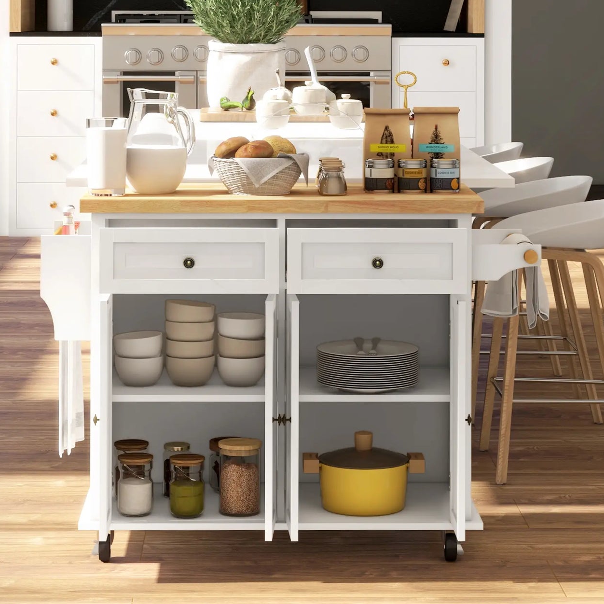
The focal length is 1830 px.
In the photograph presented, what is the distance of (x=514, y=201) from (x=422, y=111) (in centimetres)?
229

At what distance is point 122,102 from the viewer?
11.4 meters

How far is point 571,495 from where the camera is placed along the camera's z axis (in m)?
4.98

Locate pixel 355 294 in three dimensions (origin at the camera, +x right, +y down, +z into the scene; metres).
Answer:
(0.13, -0.02, 4.43)

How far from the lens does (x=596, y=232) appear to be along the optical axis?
17.0 ft

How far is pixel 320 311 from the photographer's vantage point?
4.63m

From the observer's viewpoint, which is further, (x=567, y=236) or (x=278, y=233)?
(x=567, y=236)

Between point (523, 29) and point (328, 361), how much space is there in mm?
12605

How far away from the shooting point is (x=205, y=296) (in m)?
4.55

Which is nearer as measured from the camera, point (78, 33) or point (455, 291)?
point (455, 291)

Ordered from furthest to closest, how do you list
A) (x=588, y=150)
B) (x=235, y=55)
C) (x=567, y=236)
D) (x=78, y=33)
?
1. (x=588, y=150)
2. (x=78, y=33)
3. (x=235, y=55)
4. (x=567, y=236)

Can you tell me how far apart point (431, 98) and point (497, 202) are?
523cm

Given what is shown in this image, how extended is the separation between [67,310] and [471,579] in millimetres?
1085

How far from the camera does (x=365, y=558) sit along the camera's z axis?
4.27 metres

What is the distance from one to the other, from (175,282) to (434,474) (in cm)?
108

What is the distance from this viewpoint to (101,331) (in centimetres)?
393

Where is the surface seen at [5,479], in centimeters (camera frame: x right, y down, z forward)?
(-83, 50, 510)

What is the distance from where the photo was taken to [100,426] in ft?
13.0

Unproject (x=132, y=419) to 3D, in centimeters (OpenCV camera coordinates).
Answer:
(-42, 29, 455)

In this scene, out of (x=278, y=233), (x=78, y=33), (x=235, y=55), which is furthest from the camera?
(x=78, y=33)

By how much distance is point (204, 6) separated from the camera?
628cm

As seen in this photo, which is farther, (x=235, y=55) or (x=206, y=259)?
(x=235, y=55)

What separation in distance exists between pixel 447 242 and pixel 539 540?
92 cm
